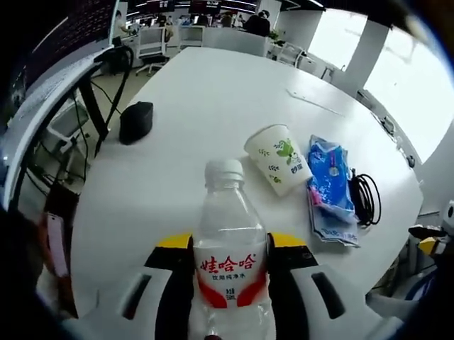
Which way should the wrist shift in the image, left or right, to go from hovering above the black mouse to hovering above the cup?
right
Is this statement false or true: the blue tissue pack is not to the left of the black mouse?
true
